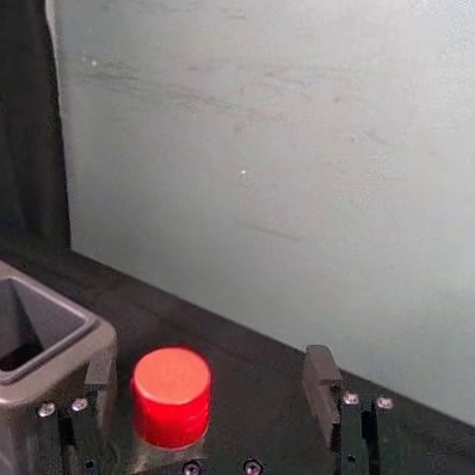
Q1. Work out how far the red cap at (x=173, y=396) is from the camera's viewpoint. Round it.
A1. 7 inches

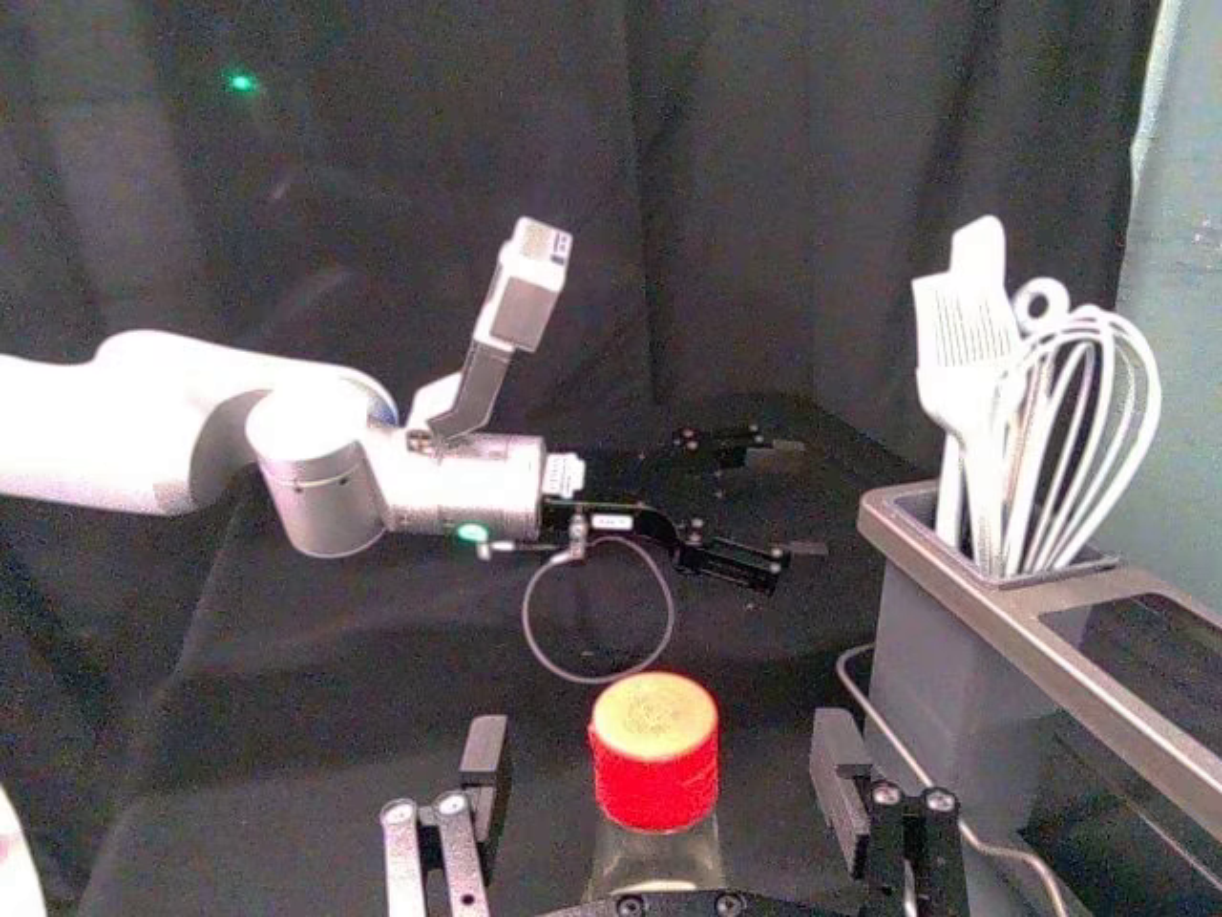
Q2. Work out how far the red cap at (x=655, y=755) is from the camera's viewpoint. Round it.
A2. 6 inches

